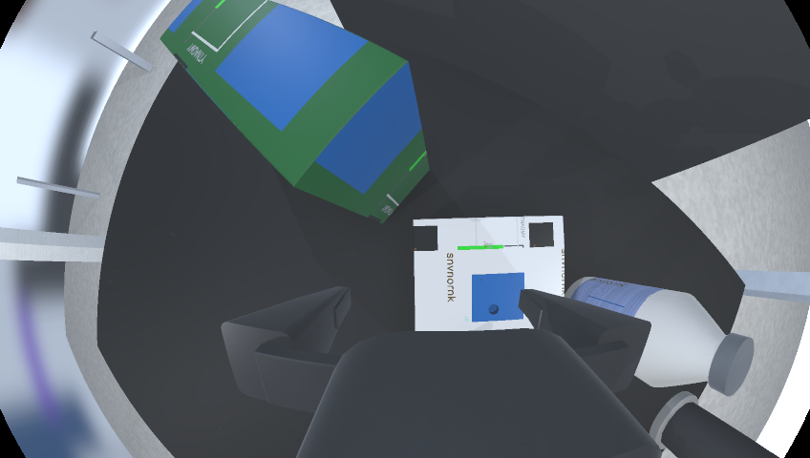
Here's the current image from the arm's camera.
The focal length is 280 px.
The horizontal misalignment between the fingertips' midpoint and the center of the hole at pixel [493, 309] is 47 millimeters.
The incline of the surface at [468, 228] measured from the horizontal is 0 deg.
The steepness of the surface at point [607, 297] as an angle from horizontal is 90 deg.
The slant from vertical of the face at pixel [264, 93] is 90 deg.
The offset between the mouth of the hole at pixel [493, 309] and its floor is 9 millimeters.
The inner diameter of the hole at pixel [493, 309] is 8 millimeters.
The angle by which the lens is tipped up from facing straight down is 9 deg.
